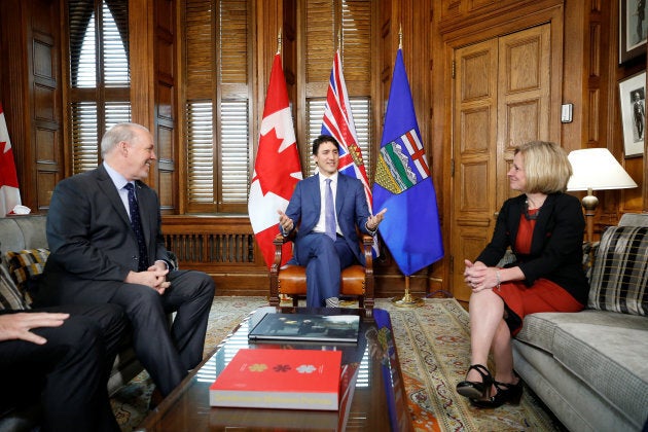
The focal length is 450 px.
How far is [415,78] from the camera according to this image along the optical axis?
13.2ft

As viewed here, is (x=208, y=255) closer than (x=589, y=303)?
No

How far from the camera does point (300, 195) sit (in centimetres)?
313

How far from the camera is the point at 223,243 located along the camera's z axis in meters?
4.29

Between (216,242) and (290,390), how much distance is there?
3.38 meters

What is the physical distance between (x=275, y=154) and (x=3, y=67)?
268 cm

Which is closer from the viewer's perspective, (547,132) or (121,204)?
(121,204)

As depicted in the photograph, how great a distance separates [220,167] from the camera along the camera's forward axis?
4469mm

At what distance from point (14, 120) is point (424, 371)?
421cm

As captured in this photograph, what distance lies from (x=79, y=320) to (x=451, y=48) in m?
3.60

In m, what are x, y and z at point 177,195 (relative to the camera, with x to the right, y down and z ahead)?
(-1.48, -0.20, 4.51)

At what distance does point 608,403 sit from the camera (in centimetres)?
133

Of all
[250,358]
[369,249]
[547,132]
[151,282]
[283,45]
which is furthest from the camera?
[283,45]

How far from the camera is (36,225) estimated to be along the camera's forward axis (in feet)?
6.84

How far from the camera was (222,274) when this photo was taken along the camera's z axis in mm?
4285

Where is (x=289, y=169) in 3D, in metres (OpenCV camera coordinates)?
(-0.30, -0.41, 3.89)

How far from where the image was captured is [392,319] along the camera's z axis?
11.0 feet

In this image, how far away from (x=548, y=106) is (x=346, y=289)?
2.09m

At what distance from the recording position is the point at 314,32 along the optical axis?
14.4ft

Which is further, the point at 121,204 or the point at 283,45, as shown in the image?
the point at 283,45

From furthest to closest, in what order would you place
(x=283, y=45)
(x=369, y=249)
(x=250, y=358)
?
(x=283, y=45)
(x=369, y=249)
(x=250, y=358)

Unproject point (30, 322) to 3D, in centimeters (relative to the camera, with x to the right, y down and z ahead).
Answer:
(-84, 31, 128)

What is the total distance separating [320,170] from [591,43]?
210 centimetres
